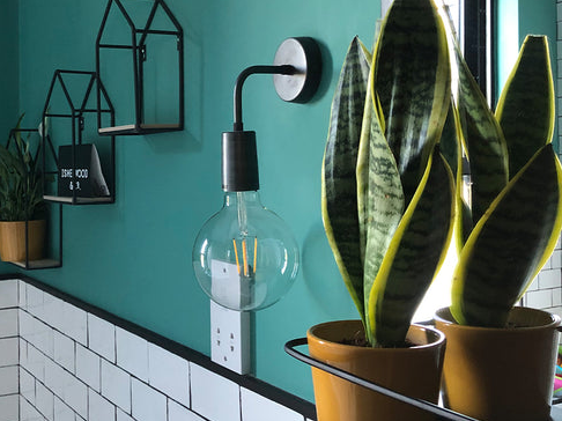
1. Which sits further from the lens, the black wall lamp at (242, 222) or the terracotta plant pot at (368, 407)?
The black wall lamp
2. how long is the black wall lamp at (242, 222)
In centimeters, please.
Around 29 centimeters
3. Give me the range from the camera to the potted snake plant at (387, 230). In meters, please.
Around 0.96 meters
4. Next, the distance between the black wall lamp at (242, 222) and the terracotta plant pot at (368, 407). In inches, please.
Around 11 inches
